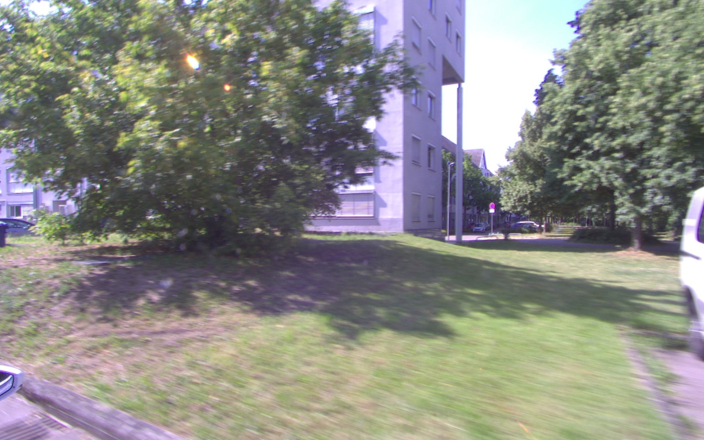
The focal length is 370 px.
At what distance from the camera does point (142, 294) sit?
533 cm

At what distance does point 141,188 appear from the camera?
6.21 meters

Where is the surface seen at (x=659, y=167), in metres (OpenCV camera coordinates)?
(11.12, -1.80, 13.48)

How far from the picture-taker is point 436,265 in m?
8.22

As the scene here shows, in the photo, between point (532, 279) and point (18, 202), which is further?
point (18, 202)

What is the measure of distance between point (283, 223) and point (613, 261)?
12.6 meters

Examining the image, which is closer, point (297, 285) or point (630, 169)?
point (297, 285)

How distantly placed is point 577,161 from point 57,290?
62.0 ft

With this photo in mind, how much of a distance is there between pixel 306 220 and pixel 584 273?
7.98 meters

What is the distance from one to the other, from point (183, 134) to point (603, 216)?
58.1 ft

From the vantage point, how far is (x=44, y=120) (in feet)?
23.3

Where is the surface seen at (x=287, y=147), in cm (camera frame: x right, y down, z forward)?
(-139, -149, 801)

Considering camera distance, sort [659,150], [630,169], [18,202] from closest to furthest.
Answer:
[659,150] → [630,169] → [18,202]

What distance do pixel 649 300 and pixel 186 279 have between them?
7.87 metres

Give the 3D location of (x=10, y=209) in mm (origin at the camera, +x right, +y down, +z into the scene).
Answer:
(-31482, -889, 34439)

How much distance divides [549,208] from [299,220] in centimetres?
3259

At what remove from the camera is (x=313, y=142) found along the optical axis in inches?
334

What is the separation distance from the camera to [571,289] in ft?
23.6

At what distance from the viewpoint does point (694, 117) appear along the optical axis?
986 centimetres

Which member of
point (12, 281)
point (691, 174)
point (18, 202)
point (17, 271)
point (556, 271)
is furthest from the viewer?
point (18, 202)

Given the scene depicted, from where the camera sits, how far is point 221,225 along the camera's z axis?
783cm

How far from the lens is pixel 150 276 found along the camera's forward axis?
19.5ft

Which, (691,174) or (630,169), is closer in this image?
(691,174)
